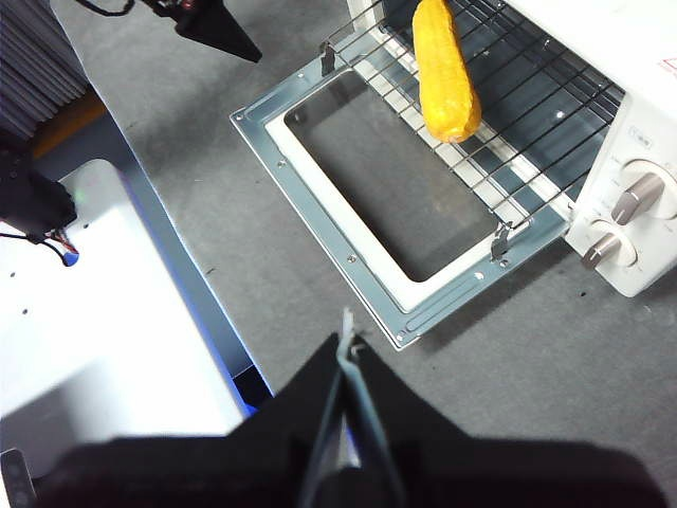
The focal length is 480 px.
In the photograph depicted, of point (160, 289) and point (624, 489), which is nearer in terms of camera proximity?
point (624, 489)

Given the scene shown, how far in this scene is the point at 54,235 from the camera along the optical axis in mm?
502

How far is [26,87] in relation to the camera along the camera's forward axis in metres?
1.56

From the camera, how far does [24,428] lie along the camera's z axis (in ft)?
1.46

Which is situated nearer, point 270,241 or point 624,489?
point 624,489

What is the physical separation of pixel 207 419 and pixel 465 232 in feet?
0.92

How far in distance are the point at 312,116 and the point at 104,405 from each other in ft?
1.14

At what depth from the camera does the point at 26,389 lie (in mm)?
459

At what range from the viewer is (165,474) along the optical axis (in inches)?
2.05

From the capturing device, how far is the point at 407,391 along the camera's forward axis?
0.313 feet

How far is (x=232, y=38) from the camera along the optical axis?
1.463 ft

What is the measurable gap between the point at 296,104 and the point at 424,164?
14.3cm

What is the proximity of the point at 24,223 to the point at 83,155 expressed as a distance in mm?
1361

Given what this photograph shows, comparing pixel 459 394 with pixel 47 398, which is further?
pixel 47 398

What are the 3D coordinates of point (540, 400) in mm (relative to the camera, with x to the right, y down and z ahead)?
(147, 113, 364)

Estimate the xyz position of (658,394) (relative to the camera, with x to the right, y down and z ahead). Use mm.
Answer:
(227, 104, 349)

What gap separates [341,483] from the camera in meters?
0.09
